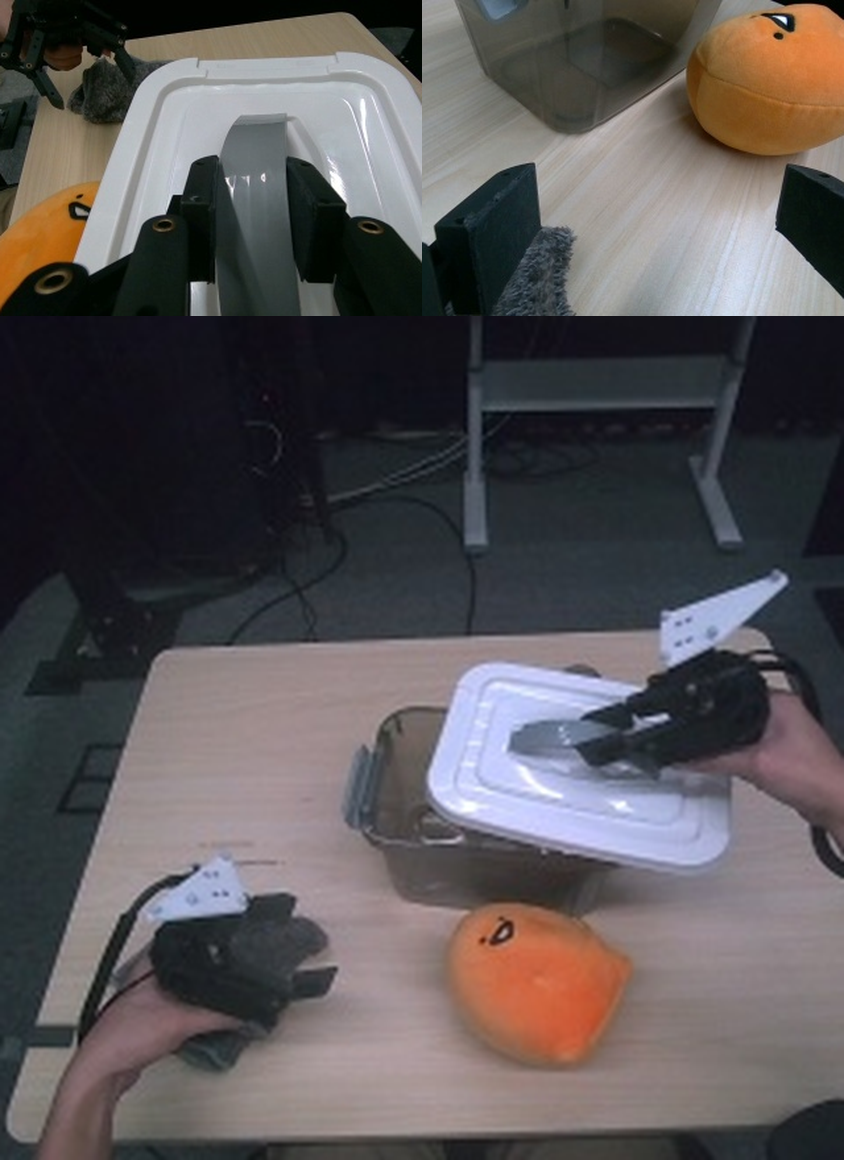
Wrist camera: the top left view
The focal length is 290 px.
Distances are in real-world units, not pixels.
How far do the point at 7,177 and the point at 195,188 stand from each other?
1.40 m

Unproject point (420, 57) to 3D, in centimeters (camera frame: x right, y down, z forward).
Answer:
(105.4, -50.9, 139.7)

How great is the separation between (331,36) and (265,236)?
1.854 feet

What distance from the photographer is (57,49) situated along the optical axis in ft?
1.15

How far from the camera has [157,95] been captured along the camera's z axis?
18.4 cm

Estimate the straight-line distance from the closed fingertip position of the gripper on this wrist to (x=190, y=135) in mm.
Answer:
70

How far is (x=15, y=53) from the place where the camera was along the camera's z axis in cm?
29.9

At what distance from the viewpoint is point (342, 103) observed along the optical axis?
0.18 metres

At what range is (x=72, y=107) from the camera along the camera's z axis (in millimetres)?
429

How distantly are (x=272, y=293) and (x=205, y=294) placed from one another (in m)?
0.03

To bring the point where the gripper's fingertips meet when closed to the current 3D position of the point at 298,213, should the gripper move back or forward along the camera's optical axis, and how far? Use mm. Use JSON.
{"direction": "back", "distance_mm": 31}

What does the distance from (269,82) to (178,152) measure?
0.08 meters

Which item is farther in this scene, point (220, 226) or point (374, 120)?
point (374, 120)

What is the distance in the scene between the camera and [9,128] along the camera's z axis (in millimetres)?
1344

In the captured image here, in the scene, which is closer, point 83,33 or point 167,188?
point 167,188

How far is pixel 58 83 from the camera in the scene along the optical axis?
0.48 meters

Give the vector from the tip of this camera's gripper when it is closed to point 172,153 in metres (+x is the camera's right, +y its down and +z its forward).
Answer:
(-0.036, -0.009, 0.056)

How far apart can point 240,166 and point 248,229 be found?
0.071 ft

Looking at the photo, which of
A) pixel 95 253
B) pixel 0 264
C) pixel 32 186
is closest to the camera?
pixel 95 253

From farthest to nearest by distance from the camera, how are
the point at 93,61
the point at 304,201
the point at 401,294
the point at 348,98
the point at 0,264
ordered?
the point at 93,61
the point at 0,264
the point at 348,98
the point at 304,201
the point at 401,294

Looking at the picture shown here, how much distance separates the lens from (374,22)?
1.41 metres

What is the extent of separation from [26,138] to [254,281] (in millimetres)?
1521

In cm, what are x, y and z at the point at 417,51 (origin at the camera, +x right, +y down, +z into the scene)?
(103.0, -53.0, 138.3)

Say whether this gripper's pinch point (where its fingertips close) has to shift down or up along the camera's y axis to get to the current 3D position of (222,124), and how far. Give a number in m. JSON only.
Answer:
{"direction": "up", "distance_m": 0.027}

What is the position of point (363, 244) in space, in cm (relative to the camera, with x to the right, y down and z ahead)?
(3.3, 1.9, 6.1)

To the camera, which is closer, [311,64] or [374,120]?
[374,120]

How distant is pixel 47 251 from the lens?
0.20 metres
